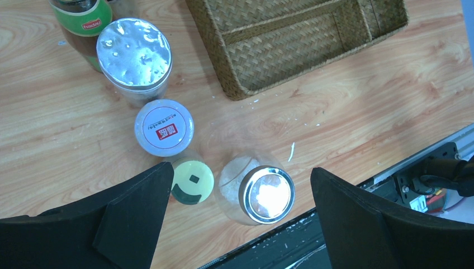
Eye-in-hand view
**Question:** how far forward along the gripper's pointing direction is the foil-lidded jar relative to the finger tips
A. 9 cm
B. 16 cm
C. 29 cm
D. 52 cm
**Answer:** A.

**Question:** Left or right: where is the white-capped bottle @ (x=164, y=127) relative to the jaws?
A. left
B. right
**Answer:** A.

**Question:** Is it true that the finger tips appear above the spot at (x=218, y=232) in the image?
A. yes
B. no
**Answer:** A.

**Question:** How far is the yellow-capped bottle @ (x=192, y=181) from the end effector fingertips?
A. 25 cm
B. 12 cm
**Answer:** B.

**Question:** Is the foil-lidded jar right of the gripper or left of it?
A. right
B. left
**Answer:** B.

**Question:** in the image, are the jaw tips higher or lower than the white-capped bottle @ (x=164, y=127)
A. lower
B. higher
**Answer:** A.

